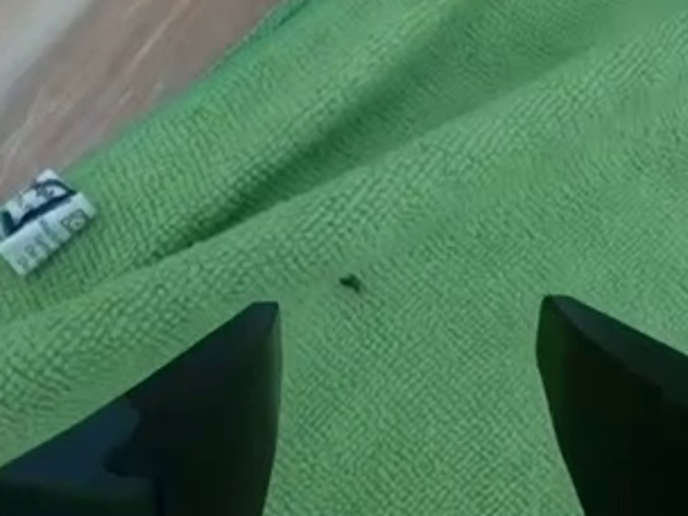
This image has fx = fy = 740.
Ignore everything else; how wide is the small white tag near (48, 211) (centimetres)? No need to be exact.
2 cm
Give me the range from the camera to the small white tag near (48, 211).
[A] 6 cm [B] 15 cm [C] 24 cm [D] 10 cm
[B] 15 cm
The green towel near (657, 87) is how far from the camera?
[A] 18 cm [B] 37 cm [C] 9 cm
[A] 18 cm
